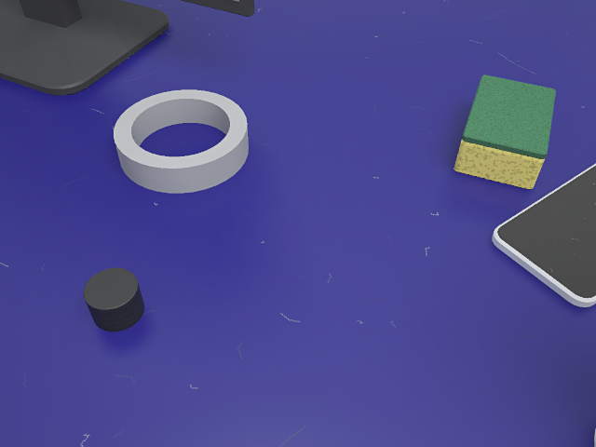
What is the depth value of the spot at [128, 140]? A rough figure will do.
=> 44 cm
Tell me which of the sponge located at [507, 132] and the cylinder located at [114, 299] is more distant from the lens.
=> the sponge
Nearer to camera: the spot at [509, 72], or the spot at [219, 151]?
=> the spot at [219, 151]
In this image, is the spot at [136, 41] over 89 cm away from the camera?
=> no
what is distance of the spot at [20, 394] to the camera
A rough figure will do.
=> 32 cm
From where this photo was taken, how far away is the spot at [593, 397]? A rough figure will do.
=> 32 cm
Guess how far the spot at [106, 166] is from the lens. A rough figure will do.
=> 45 cm
